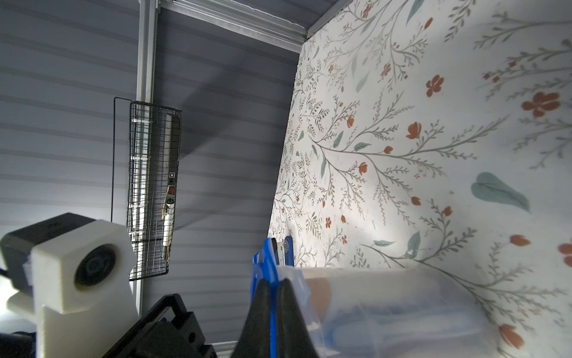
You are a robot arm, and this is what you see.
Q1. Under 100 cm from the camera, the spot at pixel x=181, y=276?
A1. Yes

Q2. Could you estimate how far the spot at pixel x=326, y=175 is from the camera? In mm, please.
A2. 345 mm

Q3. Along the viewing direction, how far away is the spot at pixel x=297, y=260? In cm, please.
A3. 41.9 cm

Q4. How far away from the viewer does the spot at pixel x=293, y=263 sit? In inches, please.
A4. 16.9 in

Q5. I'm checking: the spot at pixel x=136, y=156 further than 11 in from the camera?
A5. Yes

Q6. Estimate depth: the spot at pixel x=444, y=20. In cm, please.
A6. 18.4 cm

